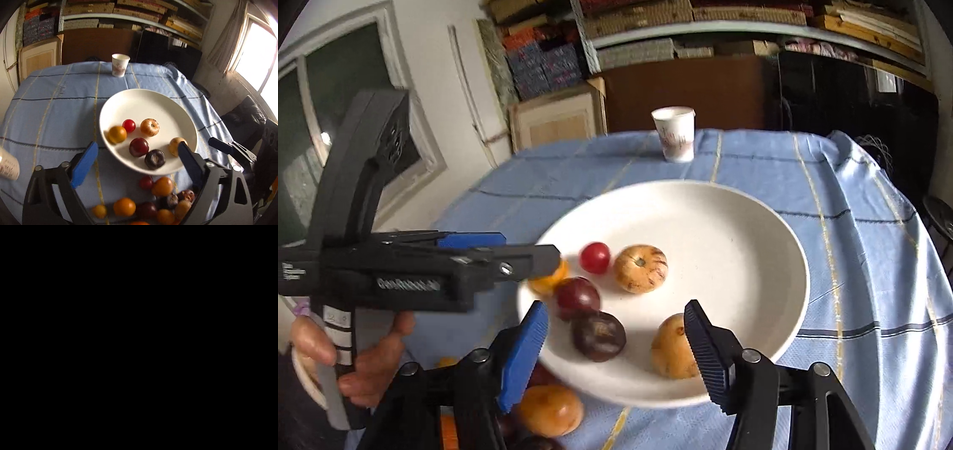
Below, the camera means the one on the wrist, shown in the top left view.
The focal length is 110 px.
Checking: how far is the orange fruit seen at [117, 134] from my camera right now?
8.0 in.

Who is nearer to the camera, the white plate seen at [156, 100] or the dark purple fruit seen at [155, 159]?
The dark purple fruit is in front.

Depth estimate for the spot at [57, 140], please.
Estimated at 7.4 in.

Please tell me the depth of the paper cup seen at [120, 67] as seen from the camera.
Close to 15.2 in.

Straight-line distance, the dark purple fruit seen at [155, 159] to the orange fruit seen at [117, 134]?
Somewhere around 3.5 in.

